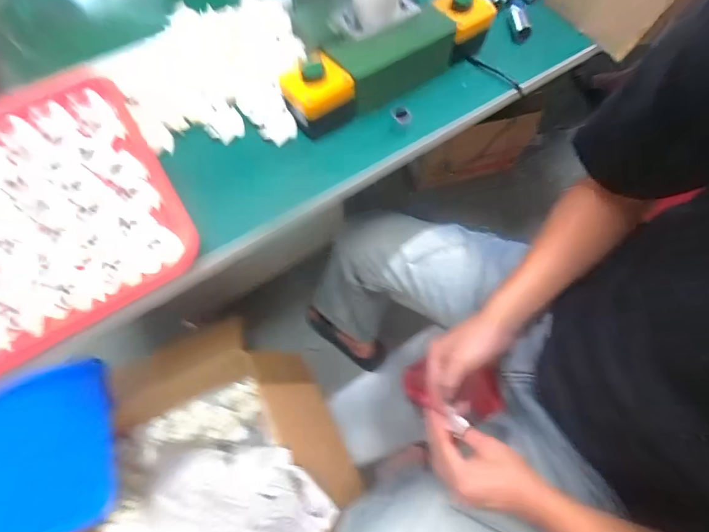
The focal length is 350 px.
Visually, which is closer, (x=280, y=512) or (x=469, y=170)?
(x=280, y=512)

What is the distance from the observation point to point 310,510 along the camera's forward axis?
520mm

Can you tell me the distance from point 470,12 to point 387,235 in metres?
0.333

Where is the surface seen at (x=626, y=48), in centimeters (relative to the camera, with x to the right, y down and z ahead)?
(37.1, -29.7, 47.5)

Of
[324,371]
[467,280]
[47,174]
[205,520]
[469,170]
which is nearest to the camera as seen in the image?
[47,174]

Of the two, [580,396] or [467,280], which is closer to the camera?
[580,396]

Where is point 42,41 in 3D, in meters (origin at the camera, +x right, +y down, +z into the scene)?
(-0.710, -0.512, 0.762)

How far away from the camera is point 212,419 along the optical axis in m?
0.768

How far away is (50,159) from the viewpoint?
1.270 feet

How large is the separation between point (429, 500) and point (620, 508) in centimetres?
20.9

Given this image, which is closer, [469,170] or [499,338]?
[499,338]

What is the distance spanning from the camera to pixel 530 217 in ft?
4.311

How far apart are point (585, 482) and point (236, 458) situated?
51.3 centimetres

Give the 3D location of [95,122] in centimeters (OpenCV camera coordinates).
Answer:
(-31.6, -17.6, 41.3)

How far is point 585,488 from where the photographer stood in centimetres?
39.7

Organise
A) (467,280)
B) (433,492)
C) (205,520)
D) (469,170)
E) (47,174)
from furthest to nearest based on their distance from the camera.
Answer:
(469,170), (205,520), (467,280), (433,492), (47,174)

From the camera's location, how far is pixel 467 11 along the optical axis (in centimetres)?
44.3

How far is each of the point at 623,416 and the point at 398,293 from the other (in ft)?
1.113

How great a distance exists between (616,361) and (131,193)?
1.937 ft

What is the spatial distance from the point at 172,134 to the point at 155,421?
63.8cm

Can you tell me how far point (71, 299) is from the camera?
32.6 centimetres

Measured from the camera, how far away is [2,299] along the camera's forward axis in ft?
1.045

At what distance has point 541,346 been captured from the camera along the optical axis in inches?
17.88
